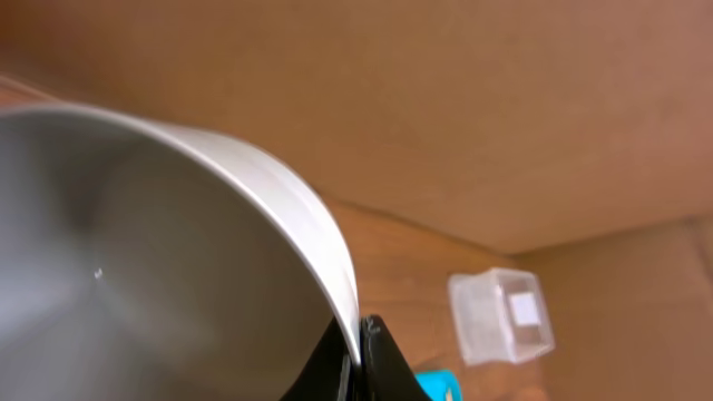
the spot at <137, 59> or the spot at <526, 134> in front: spot at <137, 59>
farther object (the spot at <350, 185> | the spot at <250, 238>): spot at <350, 185>
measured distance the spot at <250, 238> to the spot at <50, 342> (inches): 2.8
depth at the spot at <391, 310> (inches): 24.2
